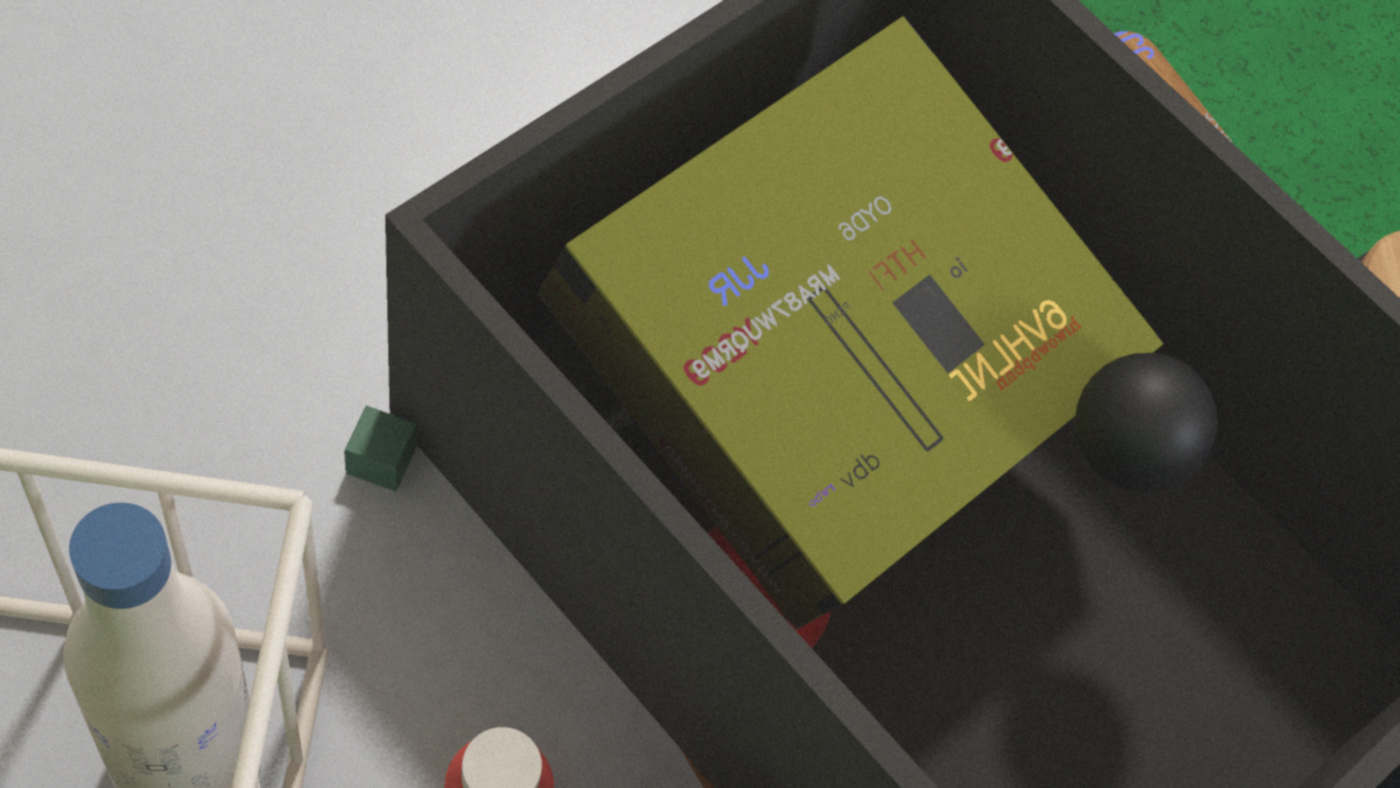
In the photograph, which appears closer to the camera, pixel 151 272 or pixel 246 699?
pixel 246 699

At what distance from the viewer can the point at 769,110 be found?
854mm

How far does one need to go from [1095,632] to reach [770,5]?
31.5 cm

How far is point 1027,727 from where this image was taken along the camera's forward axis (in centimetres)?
91.5

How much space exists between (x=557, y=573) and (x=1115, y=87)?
31.6cm

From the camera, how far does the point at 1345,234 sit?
5.931ft

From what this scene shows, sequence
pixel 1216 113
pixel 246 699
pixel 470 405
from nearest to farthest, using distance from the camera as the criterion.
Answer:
pixel 246 699 → pixel 470 405 → pixel 1216 113

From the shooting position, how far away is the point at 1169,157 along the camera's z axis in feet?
2.909

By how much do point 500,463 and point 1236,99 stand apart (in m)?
1.181

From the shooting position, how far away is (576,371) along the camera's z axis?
0.968 metres

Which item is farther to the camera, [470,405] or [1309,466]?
[1309,466]

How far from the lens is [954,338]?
84.8 cm

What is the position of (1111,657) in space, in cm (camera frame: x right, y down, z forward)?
(18.5, 11.8, 93.5)

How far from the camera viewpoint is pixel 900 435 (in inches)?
32.64

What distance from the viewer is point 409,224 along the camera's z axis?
80.0cm

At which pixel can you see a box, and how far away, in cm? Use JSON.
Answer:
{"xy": [844, 319], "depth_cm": 83.7}

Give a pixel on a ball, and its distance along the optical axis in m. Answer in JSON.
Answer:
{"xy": [1146, 422], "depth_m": 0.809}

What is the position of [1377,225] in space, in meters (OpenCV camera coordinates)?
(0.591, -0.147, 1.816)

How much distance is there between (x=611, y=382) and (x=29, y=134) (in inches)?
13.24
